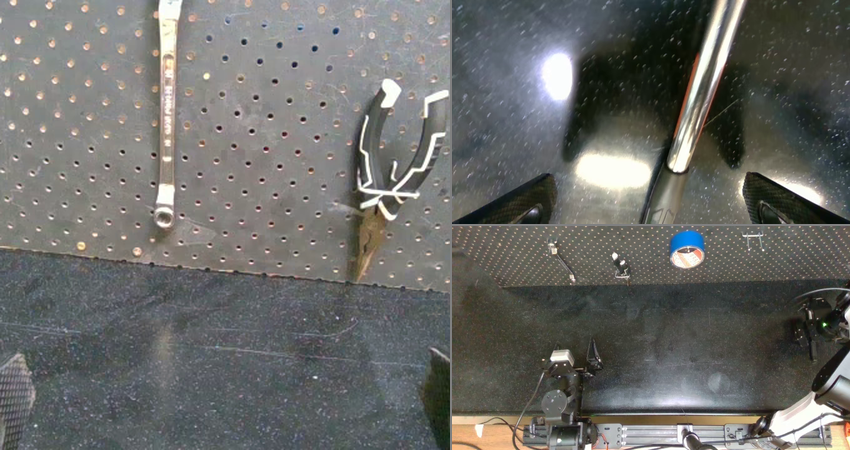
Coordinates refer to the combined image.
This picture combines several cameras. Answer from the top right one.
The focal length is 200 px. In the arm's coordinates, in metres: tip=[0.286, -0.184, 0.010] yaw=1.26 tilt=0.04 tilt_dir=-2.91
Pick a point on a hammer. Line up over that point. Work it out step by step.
Hammer: at (701, 93)
Going straight down, the gripper lands at: (651, 165)
Offset right in the picture ≈ 0.020 m
Offset up in the picture ≈ 0.041 m
Picture right, in the arm's axes = (cos(yaw), sin(yaw)) = (cos(1.26), sin(1.26)) = (0.306, 0.952)
Picture up, in the arm's axes = (-sin(yaw), cos(yaw)) = (-0.952, 0.306)
Move = offset right × picture right + offset up × picture up = 0.020 × (0.306, 0.952) + 0.041 × (-0.952, 0.306) = (-0.033, 0.032) m
New position = tip + move = (0.286, -0.184) + (-0.033, 0.032) = (0.253, -0.152) m
Distance to move = √((-0.033)² + 0.032²) = 0.046 m
Lined up already (within 0.02 m)? 0.046 ≥ 0.02, so no
